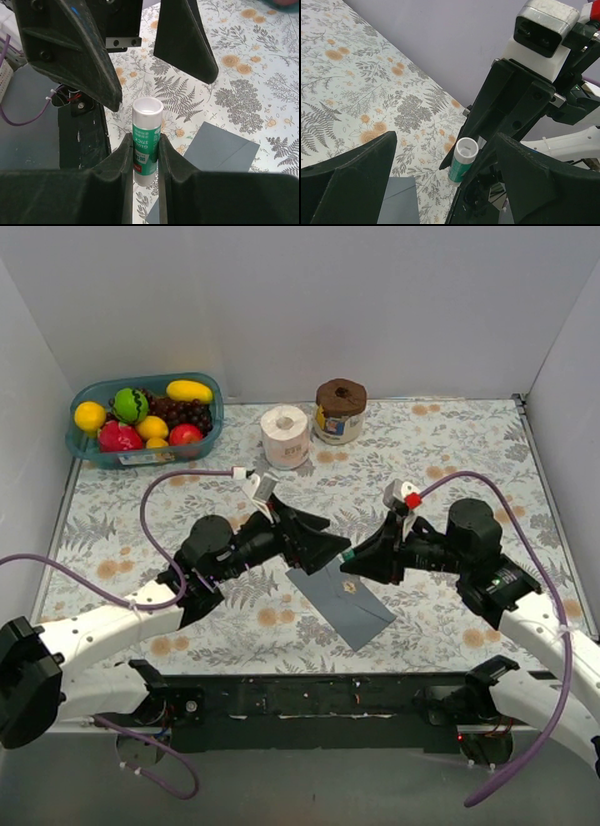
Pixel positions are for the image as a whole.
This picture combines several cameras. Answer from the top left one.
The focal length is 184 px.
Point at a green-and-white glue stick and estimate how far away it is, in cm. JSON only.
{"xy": [147, 119], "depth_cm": 10.9}
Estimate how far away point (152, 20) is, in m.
0.612
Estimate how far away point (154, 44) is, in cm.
54.8
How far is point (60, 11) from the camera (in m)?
0.102
